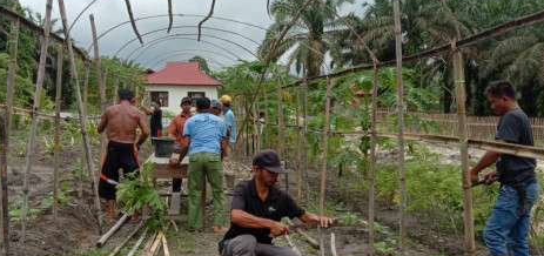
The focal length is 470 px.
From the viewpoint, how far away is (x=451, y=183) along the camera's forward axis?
512 cm

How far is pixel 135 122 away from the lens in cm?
634

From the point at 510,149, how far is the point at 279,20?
87.5 feet

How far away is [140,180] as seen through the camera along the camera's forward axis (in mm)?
5978

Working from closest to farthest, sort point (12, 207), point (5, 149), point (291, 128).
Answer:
point (5, 149) → point (12, 207) → point (291, 128)

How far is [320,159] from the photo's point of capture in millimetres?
12609

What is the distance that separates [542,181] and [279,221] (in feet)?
8.97

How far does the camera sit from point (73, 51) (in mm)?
5928

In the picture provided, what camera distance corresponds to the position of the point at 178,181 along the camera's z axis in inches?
294

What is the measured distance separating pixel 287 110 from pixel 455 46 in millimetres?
9830

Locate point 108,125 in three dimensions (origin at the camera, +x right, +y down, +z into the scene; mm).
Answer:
(-2208, -39, 6306)

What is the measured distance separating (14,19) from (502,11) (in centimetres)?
3086

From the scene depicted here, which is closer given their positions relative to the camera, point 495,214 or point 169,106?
point 495,214

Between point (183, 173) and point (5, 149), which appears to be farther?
point (183, 173)

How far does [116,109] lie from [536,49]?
24705mm

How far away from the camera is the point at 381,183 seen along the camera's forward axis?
6741 mm

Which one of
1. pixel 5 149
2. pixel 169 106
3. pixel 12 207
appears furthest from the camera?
pixel 169 106

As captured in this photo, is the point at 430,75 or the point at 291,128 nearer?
the point at 291,128

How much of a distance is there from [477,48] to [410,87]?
24.9m

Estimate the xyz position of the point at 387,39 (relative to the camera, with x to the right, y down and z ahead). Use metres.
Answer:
(8.12, -6.26, 33.21)

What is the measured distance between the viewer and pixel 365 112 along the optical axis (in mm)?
7637

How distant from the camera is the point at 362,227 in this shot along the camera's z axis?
638cm

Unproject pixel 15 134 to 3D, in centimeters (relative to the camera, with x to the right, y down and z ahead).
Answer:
(-785, 20, 1425)
